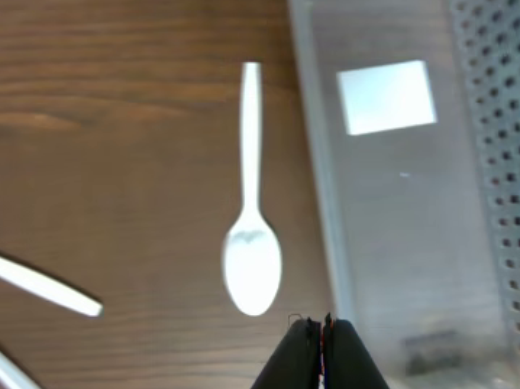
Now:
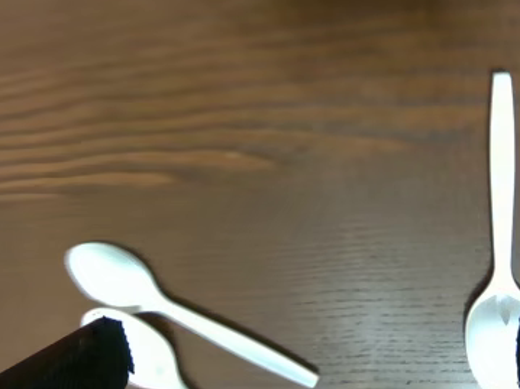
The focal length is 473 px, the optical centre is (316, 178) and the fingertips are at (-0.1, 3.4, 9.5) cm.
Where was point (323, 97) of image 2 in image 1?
[122, 74]
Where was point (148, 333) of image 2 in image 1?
out of view
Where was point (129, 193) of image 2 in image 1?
out of view
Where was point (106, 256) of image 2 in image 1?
out of view
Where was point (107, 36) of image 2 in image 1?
out of view
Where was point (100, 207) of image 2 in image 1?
out of view
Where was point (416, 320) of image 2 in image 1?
[186, 253]
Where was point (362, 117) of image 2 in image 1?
[152, 90]
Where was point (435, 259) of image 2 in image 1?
[205, 201]
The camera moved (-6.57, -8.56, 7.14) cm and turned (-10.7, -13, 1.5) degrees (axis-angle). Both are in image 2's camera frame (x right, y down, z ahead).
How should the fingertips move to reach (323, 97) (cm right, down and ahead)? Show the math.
In image 1: (122, 74)
Lens distortion: small
Without the rotation = (122, 74) rotated by (10.7, 13, -1.5) degrees = (228, -10)
Parallax in y = -10 − 97 = -107 px
Pixels from centre = -10 − 178 = -188 px
Depth = (focal length × move down − pixels from centre × move ahead) / parallax = (473 × (-8.56) − (-188) × 7.14) / (-107) = (-4048.88 − (-1342.32)) / (-107) = -2706.56 / (-107) = 25.3 cm
Right of the camera = (x − centre x) × depth / focal length = (323 − 316) × 25.3 / 473 = 0.4 cm
Down from the camera = (y − centre y) × depth / focal length = (97 − 178) × 25.3 / 473 = -4.3 cm
From the fingertips = (right, down, depth) − fingertips = (0.4, -4.3, 25.3) − (-0.1, 3.4, 9.5) = (0.5, -7.7, 15.8) cm
If I closed now, would that point be between the fingertips? no
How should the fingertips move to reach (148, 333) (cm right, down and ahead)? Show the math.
In image 1: out of view, so can't triangulate
Depth ≈ 27.5 cm
Right of the camera ≈ -9.9 cm
Down from the camera ≈ 9.1 cm
From the fingertips = (right, down, depth) − fingertips = (-9.9, 9.1, 27.5) − (-0.1, 3.4, 9.5) = (-9.8, 5.7, 18.0) cm
If I closed now, would that point be between the fingertips? no
